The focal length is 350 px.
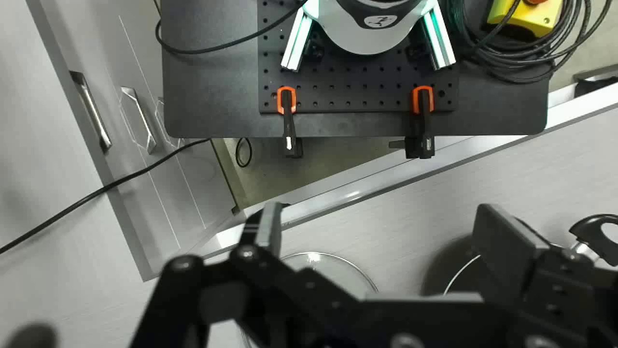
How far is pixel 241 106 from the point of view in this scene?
0.587m

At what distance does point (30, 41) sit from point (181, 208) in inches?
21.48

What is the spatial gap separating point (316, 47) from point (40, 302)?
0.688m

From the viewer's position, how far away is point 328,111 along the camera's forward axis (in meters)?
0.569

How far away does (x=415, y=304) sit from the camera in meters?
0.096

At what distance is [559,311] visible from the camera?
0.085 m

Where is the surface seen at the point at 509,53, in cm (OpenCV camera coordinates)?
(29.9, -18.4, 53.4)

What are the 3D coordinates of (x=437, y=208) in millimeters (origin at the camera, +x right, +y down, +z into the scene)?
(212, 54, 591)

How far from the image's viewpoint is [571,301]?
8.9cm

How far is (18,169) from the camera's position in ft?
2.130

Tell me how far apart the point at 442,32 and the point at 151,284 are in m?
0.644

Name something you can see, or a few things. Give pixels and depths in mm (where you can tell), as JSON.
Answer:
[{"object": "pot", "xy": [447, 270], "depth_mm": 599}, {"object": "lid", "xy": [332, 272]}]

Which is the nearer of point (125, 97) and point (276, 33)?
point (276, 33)

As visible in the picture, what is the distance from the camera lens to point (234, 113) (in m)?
0.589

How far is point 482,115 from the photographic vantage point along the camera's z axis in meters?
0.563

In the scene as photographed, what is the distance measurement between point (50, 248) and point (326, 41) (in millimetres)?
620

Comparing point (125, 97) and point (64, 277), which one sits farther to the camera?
point (125, 97)

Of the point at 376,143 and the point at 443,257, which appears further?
the point at 376,143
